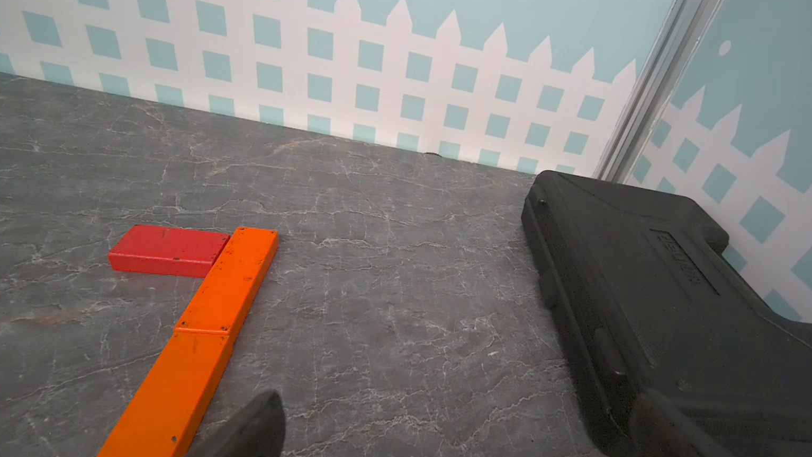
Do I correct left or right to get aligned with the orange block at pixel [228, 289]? Left, I think.
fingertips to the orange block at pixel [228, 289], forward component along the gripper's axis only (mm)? Estimated 121 millimeters.
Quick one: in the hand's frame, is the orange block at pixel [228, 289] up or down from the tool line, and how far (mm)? It's 53 millimeters down in the gripper's frame.
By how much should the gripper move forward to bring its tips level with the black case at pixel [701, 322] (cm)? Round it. About 12 centimeters.
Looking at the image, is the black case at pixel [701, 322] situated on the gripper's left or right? Looks like right.
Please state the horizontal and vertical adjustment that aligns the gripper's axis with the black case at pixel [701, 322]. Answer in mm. You'd move 156 millimeters right and 72 millimeters down.
